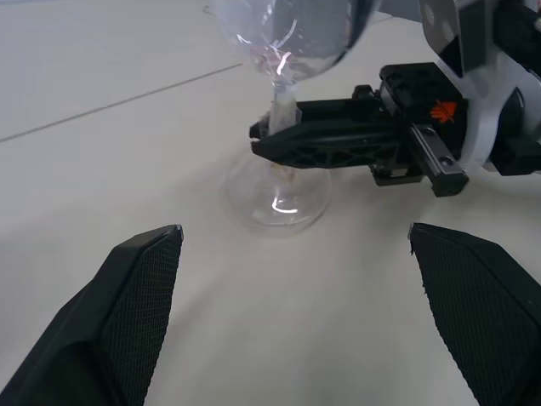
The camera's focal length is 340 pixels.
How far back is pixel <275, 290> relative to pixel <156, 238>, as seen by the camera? 93 millimetres
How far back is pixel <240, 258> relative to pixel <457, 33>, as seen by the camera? 53 millimetres
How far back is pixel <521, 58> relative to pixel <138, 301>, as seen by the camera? 54 millimetres
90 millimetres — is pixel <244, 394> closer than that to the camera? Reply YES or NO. NO
